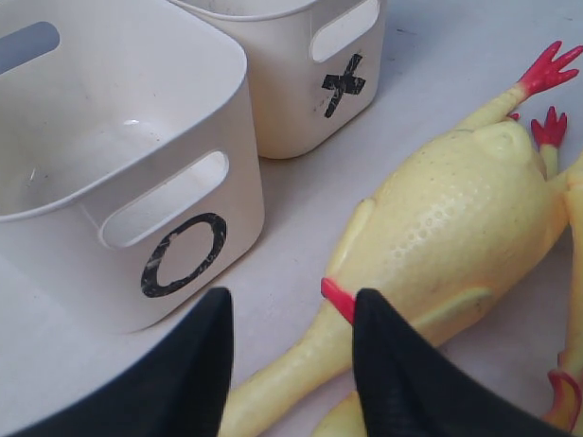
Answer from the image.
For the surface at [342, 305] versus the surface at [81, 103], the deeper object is the surface at [81, 103].
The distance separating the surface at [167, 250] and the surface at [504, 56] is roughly 402mm.
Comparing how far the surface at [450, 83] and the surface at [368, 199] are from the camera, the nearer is the surface at [368, 199].
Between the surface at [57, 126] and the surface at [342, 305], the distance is 343mm.
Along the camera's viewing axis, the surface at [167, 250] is 280mm out.
